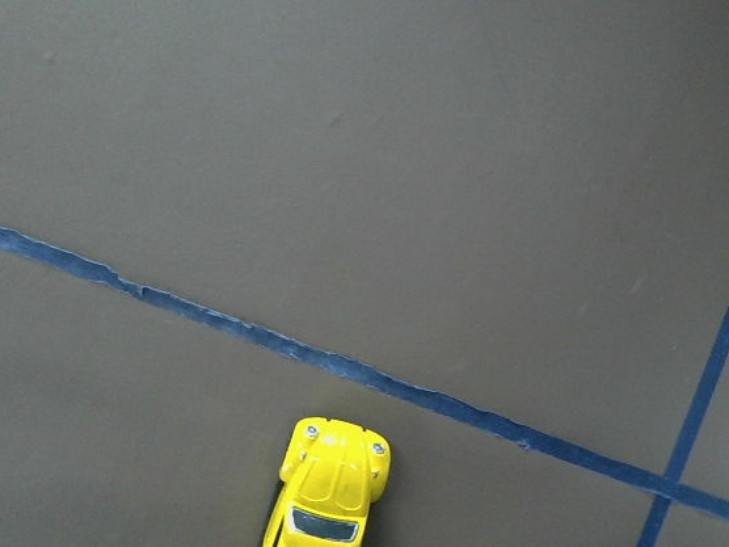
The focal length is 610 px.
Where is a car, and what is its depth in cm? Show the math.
Position in the image: (336, 465)
Edges: (282, 486), (368, 512)
Span in the image = √((368 − 282)² + (512 − 486)²) = 90 px
Actual span ≈ 3.9 cm
Depth = focal length × actual span / span in the image = 610 × 3.9 / 90 = 26.4 cm
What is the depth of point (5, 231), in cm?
26.4
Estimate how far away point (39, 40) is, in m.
0.264
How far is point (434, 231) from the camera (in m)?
0.297
